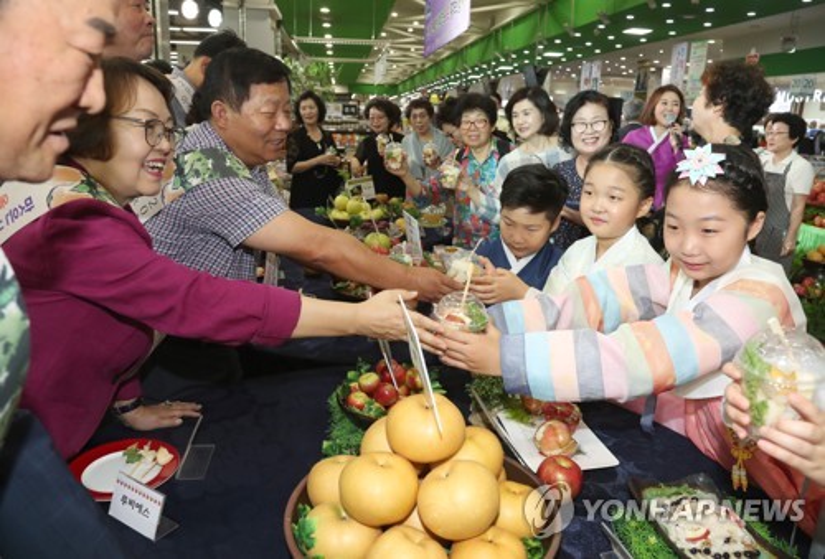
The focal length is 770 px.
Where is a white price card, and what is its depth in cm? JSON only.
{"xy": [419, 363], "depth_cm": 96.0}
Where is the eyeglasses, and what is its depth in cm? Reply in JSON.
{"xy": [157, 131], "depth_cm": 134.4}
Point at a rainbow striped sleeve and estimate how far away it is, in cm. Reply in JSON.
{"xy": [637, 340], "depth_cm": 118.4}
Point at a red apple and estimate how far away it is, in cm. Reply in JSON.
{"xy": [561, 474], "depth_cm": 110.5}
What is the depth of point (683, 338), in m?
1.178
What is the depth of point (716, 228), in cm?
126.7
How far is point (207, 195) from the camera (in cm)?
155.0
